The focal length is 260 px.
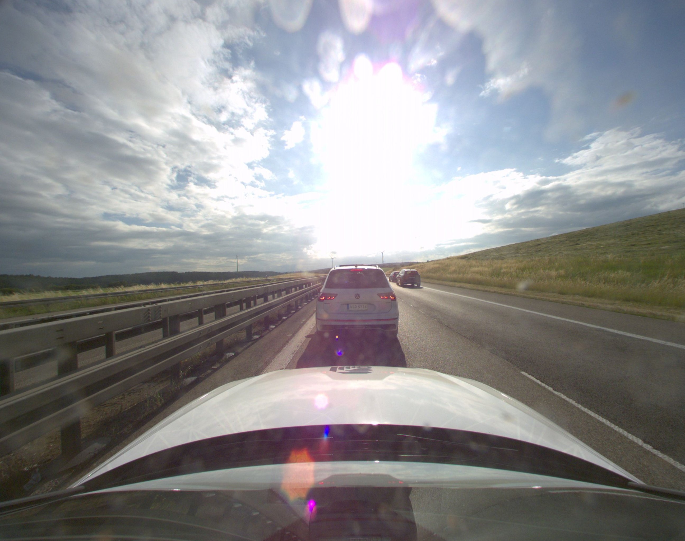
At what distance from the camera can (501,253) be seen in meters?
60.8

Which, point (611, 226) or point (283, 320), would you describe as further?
point (611, 226)

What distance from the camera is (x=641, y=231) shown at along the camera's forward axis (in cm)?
4084

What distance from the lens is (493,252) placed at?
238 feet

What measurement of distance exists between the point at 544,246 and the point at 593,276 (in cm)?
4401

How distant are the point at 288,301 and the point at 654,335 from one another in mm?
9213

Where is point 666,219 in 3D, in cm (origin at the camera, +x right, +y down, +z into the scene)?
(5591, -852, 4486)

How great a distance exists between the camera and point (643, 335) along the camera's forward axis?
5.75 metres

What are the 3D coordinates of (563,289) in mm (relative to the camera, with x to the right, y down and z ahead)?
(12868, 1176, 15233)

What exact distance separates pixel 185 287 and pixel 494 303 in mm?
25974

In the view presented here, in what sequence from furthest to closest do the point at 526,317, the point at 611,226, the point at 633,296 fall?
the point at 611,226, the point at 633,296, the point at 526,317

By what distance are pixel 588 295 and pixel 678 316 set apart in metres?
6.32

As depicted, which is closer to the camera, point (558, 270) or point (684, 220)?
point (558, 270)

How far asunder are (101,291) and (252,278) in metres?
27.6

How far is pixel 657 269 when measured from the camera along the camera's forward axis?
59.9 feet

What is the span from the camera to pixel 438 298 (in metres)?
13.8

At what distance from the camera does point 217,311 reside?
487cm

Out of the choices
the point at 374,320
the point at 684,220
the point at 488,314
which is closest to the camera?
the point at 374,320

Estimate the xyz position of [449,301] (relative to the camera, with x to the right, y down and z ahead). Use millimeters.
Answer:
(4791, 1523, 12015)

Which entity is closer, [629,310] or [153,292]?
[629,310]

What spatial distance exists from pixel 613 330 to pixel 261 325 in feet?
30.8

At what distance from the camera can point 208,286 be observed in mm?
28561

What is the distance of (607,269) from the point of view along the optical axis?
2069cm
